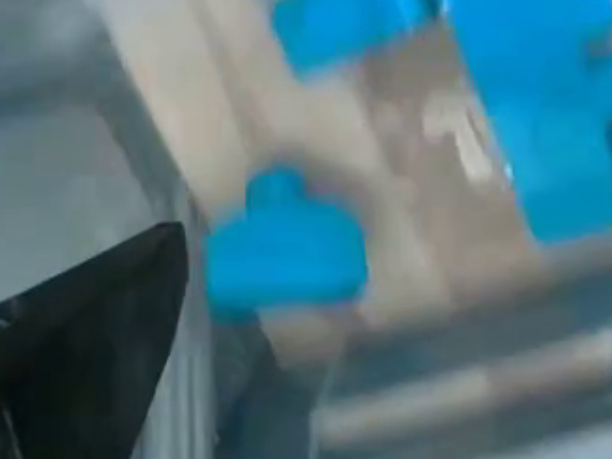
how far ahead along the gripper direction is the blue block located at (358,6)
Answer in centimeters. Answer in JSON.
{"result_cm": 12.4}
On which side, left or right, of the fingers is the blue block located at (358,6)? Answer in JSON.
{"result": "left"}
